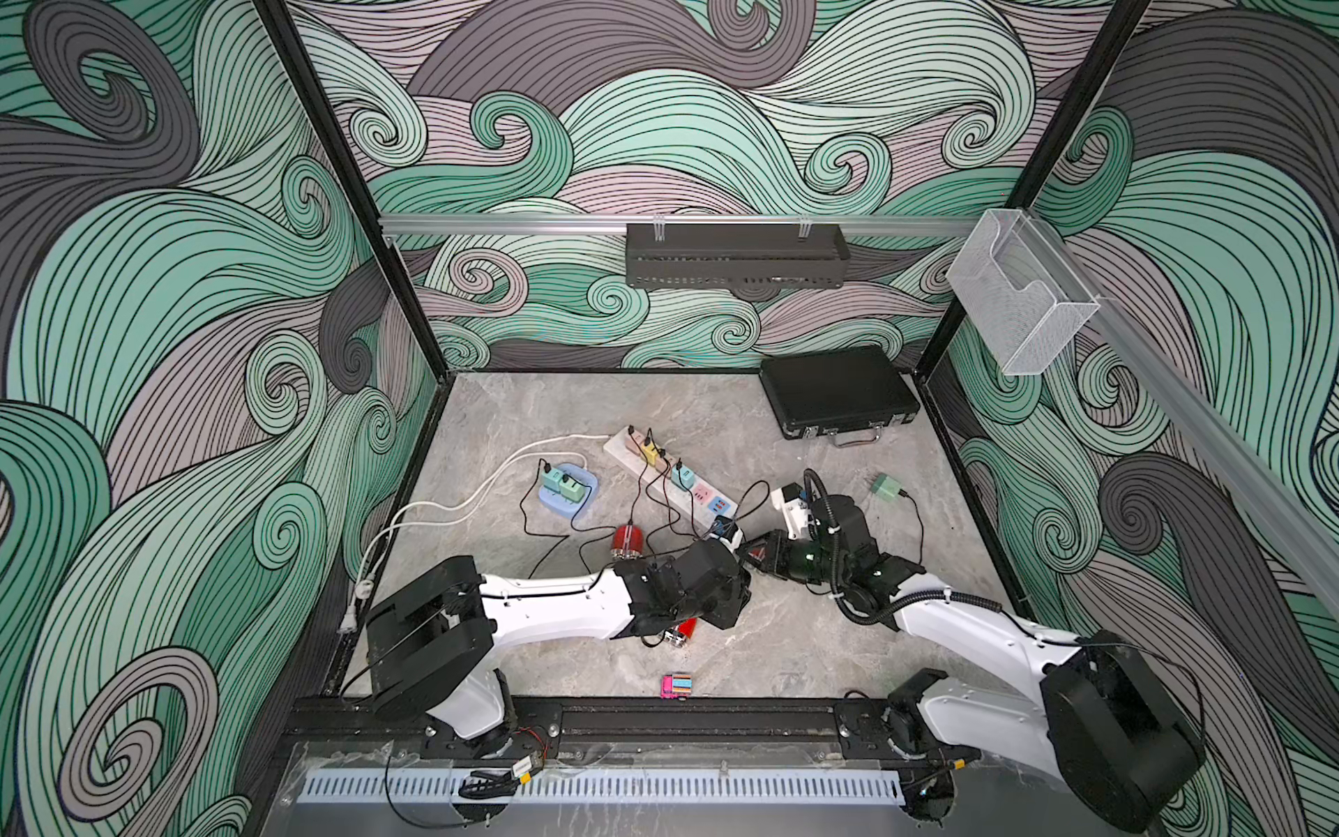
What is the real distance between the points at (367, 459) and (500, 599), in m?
0.664
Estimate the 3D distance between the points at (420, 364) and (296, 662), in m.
0.643
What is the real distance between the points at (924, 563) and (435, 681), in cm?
83.4
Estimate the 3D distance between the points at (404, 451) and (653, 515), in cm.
57.3
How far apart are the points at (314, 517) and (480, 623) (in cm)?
56.7
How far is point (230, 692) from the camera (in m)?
0.666
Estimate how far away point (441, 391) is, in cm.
126.7
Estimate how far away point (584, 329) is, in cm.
119.1
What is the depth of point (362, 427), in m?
0.958
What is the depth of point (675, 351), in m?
1.240
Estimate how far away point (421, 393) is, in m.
1.190
